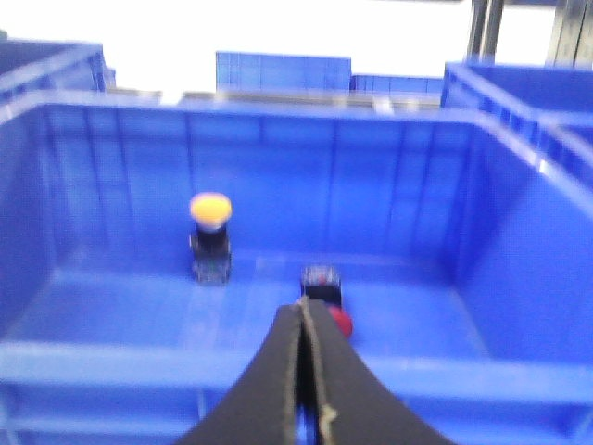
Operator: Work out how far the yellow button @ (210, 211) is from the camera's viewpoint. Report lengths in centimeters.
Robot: 41.7 centimeters.
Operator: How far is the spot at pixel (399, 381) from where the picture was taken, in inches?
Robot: 5.9 inches.
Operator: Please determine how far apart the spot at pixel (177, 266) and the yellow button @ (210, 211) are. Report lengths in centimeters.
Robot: 8.7 centimeters.
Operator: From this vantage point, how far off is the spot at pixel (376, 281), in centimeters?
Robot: 46.0 centimeters.
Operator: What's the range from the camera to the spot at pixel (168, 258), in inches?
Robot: 18.9 inches.
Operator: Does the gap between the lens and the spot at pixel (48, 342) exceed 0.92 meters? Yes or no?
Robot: No.
